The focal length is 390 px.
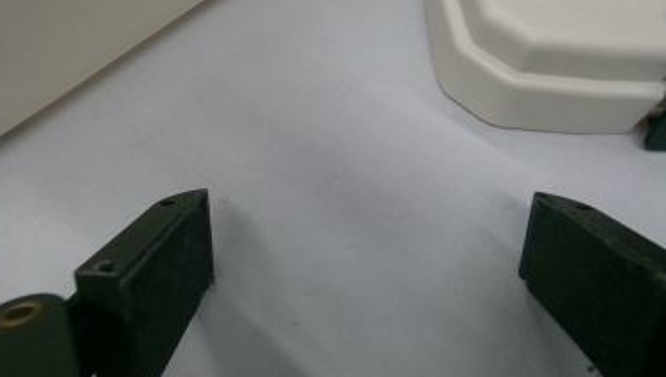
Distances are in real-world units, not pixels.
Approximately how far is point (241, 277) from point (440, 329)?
51 millimetres

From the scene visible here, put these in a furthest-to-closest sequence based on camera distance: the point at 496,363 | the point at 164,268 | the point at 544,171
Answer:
the point at 544,171
the point at 496,363
the point at 164,268

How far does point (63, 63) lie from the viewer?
0.117 m

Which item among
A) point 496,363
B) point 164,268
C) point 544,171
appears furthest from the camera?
point 544,171

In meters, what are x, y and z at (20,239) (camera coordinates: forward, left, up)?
(0.105, 0.085, -0.014)

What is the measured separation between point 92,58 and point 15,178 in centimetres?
4.3

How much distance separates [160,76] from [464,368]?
126mm

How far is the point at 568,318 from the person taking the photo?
7.3 cm

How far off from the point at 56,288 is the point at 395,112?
10.4cm

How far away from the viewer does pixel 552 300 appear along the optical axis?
0.077 meters

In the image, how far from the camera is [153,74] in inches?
5.17

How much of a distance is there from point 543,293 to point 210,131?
98 mm

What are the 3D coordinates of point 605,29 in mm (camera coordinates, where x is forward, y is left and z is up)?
(102, -72, 42)

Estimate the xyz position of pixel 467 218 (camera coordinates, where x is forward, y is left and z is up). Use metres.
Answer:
(0.107, -0.037, -0.008)

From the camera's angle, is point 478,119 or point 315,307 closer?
point 315,307

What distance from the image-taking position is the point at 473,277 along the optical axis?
10.0 cm

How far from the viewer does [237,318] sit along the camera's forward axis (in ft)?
0.313

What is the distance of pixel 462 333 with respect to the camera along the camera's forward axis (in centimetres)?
9.4

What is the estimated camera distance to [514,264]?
0.332 ft

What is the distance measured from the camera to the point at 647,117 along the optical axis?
0.119 metres

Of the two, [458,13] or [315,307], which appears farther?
[458,13]

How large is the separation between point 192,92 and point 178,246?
2.88 inches

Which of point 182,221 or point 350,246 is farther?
point 350,246
